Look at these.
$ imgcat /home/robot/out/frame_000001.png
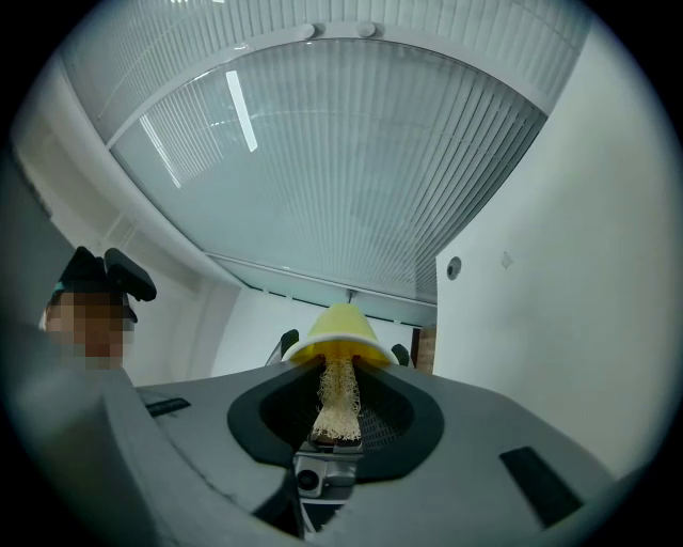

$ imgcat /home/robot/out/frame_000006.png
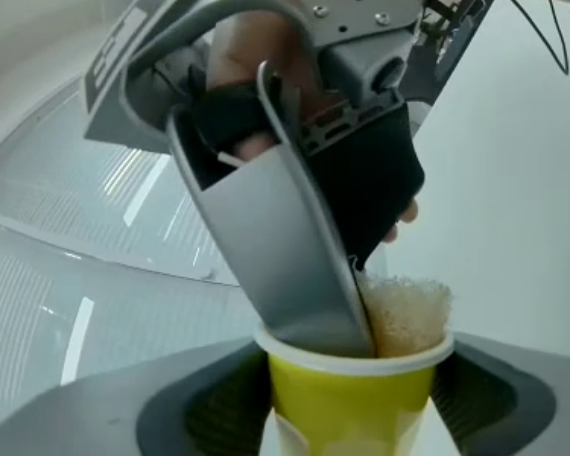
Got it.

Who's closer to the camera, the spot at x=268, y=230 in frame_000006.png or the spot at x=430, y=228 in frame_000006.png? spot at x=268, y=230 in frame_000006.png
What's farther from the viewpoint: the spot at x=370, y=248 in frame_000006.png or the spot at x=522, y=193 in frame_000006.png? spot at x=522, y=193 in frame_000006.png
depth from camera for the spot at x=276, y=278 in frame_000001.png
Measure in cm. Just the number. 123.2
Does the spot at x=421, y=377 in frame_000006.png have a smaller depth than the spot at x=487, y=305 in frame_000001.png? Yep
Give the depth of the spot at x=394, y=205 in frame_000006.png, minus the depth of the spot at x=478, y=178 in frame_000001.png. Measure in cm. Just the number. -18.0
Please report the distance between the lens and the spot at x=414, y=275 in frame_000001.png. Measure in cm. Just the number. 74.7
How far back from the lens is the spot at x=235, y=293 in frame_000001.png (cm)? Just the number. 206.6
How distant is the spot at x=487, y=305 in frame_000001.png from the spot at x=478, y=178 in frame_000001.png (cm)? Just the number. 29.9
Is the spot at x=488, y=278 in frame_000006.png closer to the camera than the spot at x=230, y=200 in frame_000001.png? Yep
